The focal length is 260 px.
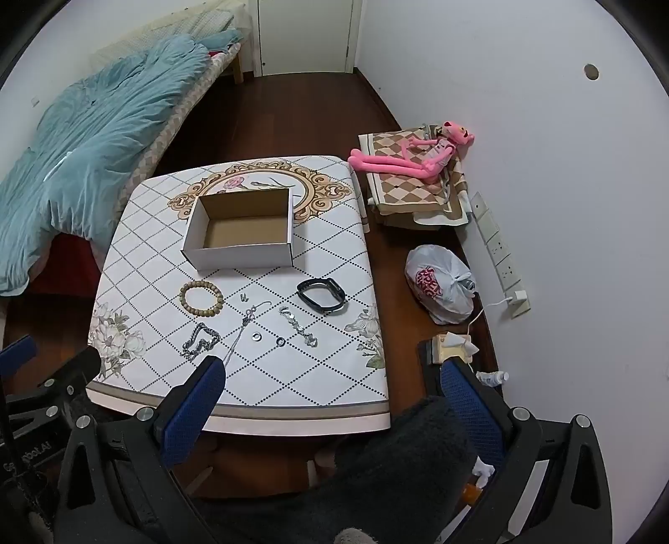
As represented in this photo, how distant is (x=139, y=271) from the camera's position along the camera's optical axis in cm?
41.1

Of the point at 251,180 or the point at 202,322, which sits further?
the point at 251,180

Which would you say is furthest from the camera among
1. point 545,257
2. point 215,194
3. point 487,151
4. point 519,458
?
point 487,151

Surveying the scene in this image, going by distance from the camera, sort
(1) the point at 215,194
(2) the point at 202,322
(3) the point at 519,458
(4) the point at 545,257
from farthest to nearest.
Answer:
(4) the point at 545,257, (1) the point at 215,194, (2) the point at 202,322, (3) the point at 519,458

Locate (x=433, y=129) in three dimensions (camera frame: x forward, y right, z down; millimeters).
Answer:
(903, 433, -666)

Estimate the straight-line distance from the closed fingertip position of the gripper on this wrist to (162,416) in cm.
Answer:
8.8

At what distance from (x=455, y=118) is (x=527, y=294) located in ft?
2.328

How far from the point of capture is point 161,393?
0.324m

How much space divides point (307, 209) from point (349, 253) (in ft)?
0.421

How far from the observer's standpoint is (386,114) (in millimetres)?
1419

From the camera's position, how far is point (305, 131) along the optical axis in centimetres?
133.8

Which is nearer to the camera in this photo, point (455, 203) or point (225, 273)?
point (225, 273)

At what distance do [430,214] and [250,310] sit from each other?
697 millimetres

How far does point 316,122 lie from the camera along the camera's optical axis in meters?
1.388

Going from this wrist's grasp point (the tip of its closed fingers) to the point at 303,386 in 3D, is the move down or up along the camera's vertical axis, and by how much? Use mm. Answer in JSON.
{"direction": "down", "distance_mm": 112}

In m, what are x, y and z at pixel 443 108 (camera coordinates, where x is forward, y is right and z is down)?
(0.835, 0.468, -0.747)

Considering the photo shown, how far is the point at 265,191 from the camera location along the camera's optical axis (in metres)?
0.425

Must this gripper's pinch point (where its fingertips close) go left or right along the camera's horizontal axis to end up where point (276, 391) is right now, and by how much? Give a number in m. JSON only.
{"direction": "left", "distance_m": 0.083}

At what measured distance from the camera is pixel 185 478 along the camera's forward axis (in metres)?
0.576

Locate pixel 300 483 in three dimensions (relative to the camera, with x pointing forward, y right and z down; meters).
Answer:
(0.621, -0.099, 0.613)

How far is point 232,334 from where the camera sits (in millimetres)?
379

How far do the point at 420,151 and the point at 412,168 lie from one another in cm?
14.6

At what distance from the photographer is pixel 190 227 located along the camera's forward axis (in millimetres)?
380

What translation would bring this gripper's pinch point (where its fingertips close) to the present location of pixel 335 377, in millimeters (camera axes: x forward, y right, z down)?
(235, 3, 100)

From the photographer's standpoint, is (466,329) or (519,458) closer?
(519,458)

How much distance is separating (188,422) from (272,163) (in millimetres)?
588

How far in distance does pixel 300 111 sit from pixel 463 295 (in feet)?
5.011
